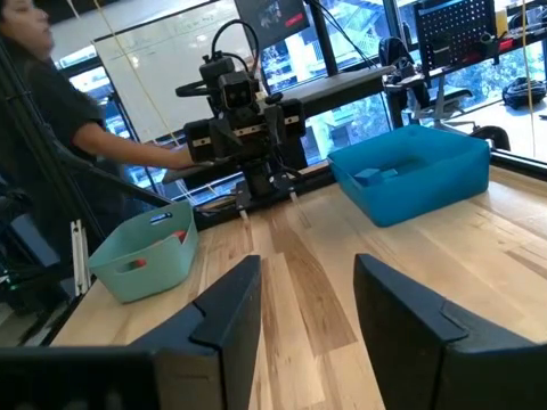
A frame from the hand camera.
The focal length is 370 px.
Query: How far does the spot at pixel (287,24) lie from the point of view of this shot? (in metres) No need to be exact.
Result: 1.2 m
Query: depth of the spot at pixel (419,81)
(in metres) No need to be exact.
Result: 2.4 m
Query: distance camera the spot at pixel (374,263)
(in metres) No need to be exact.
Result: 0.1 m
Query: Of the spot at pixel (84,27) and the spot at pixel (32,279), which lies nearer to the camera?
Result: the spot at pixel (32,279)
